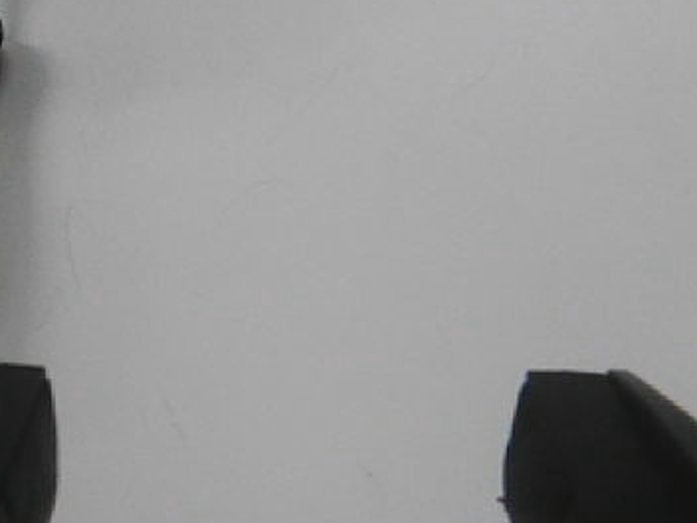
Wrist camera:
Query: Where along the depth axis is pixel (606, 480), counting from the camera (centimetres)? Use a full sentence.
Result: Pixel (606, 480) sits 9.7 centimetres from the camera.
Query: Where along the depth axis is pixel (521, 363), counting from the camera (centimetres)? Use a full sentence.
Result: Pixel (521, 363) sits 26.3 centimetres from the camera.
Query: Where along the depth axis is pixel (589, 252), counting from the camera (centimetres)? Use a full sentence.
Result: Pixel (589, 252) sits 26.5 centimetres from the camera.
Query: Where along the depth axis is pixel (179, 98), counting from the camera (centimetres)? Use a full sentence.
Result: Pixel (179, 98) sits 27.6 centimetres from the camera.
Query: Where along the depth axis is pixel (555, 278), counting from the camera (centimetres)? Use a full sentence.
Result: Pixel (555, 278) sits 26.4 centimetres from the camera.
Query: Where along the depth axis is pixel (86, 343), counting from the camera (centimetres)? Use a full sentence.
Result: Pixel (86, 343) sits 26.7 centimetres from the camera.
